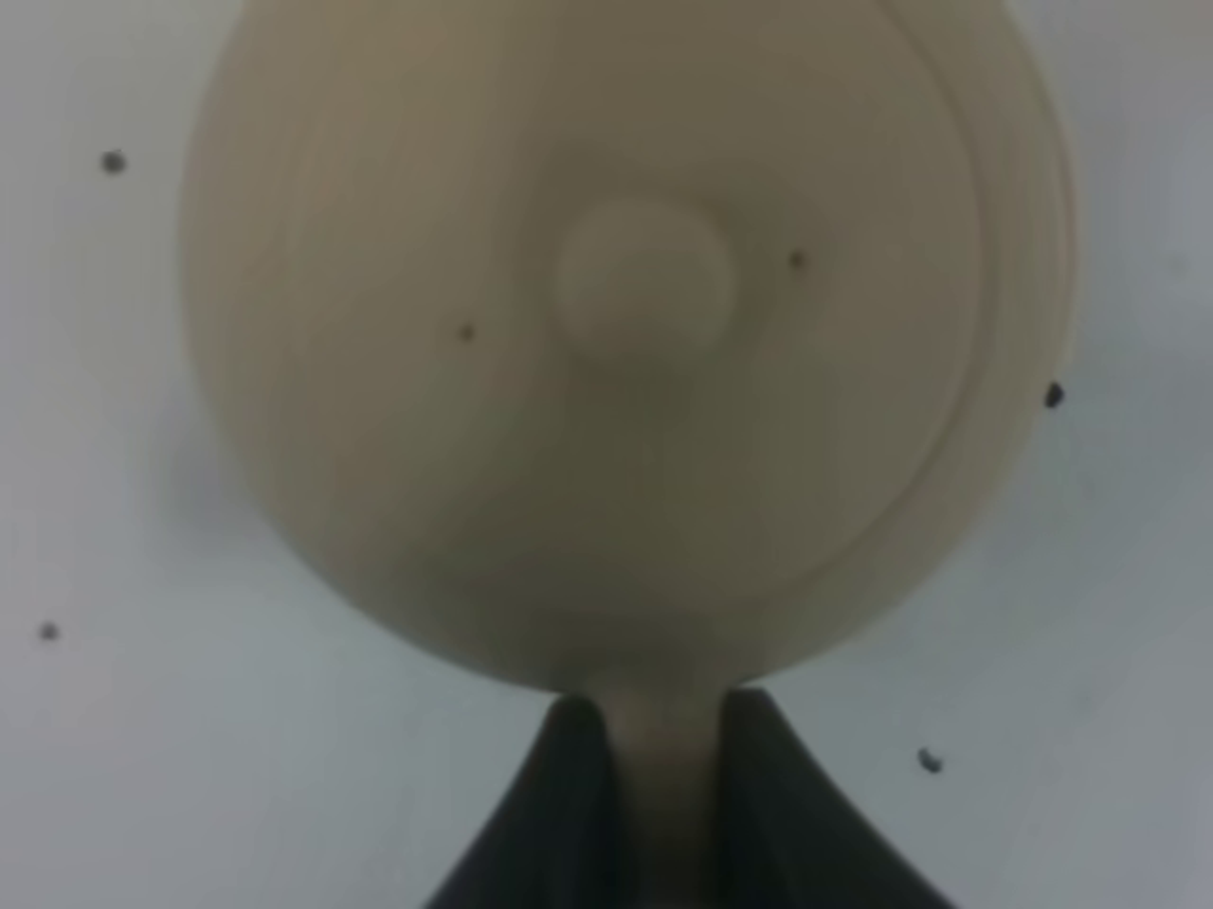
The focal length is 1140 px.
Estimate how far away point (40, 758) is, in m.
0.17
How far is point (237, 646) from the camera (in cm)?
16.9
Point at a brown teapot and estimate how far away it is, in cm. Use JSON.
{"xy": [645, 343], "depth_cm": 14.8}
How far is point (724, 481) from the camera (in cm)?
15.1
